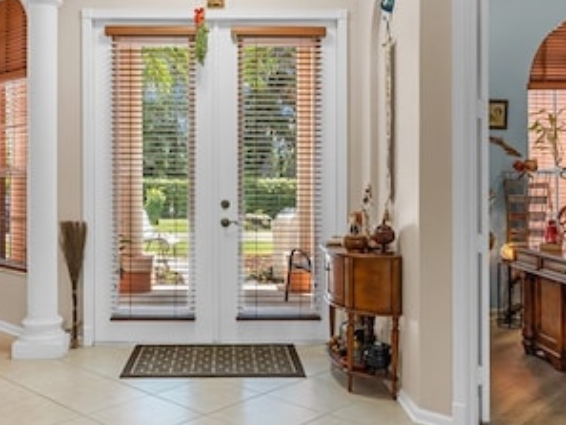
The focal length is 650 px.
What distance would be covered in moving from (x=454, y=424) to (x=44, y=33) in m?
3.56

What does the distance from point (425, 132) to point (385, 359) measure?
1410 millimetres

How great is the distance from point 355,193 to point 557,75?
2500 millimetres

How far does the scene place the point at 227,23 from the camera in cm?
474

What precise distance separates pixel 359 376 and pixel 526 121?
10.6ft

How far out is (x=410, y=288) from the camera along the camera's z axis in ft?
12.1

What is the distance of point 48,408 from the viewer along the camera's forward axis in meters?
3.58

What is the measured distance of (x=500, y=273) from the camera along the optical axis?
601 centimetres

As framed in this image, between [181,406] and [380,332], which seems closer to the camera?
[181,406]

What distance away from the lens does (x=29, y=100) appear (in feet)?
14.6

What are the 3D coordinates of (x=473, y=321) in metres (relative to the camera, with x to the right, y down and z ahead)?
(0.94, 0.54, 3.38)

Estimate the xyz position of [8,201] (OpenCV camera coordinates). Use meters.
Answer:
(-2.24, -0.09, 5.18)

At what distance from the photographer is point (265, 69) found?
4802 mm

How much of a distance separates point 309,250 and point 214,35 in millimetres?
1748

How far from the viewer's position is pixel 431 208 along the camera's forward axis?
3.41 m

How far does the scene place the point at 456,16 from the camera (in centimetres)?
325

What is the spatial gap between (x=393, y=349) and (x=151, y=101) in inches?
96.3

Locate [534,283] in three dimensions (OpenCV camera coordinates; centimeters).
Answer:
(177, 49, 483)

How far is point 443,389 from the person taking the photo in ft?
11.3

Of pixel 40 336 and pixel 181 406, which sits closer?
pixel 181 406
